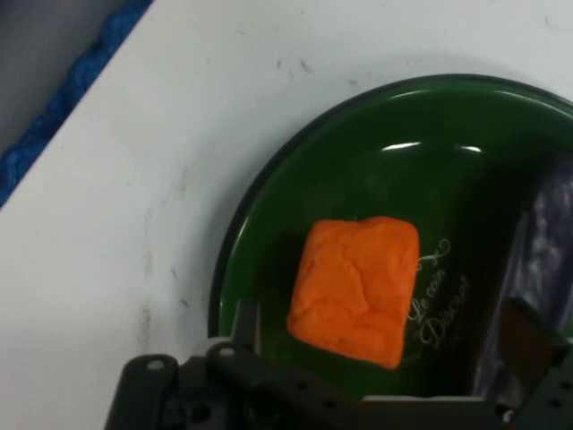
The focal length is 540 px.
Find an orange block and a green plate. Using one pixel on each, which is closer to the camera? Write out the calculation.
Orange block: at (356, 289), depth ≈ 21.8 cm
Green plate: at (269, 216), depth ≈ 25.8 cm
Compare the depths: 21.8 < 25.8
Closer: orange block
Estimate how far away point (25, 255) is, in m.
0.267
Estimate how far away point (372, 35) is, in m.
0.293
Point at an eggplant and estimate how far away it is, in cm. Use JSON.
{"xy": [543, 260], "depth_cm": 23.4}
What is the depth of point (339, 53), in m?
0.291
